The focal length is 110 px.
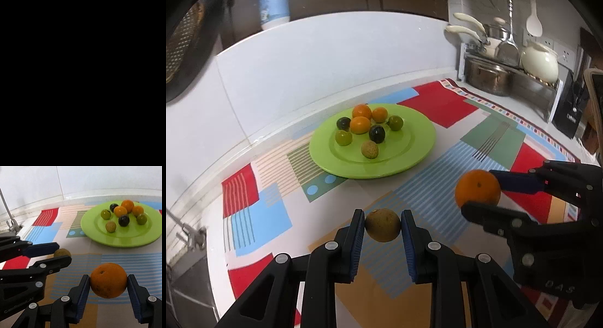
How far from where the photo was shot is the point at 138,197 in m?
0.320

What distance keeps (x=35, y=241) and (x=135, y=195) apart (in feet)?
1.147

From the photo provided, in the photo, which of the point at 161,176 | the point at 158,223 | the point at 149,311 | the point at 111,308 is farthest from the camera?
the point at 161,176

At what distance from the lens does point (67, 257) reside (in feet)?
0.484

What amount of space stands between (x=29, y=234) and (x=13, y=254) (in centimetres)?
22.4

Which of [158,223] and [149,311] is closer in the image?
[149,311]

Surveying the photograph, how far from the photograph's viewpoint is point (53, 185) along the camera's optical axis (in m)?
0.374

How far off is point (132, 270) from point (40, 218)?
14.31 inches

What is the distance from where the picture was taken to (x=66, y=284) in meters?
0.193

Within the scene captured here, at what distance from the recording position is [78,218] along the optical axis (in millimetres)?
345

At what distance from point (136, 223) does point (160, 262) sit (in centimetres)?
12.8

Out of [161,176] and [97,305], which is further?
[161,176]

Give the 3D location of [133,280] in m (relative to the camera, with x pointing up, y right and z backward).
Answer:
(-0.031, 0.046, -0.091)

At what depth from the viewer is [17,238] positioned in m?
0.152

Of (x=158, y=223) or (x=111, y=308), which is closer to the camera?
(x=111, y=308)

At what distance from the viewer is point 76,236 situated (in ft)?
0.933

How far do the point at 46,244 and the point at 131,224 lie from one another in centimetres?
21.1

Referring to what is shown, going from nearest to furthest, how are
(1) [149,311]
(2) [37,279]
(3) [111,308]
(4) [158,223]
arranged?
(1) [149,311] < (2) [37,279] < (3) [111,308] < (4) [158,223]

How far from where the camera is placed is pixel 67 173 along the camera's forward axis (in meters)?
0.331

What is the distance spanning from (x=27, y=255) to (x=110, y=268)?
112 mm

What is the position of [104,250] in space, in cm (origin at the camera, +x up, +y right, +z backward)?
(-0.8, 4.8, -22.7)

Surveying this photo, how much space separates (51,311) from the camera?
0.065 m

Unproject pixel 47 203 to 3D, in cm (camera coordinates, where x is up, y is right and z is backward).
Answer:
(17.1, -14.1, -42.0)
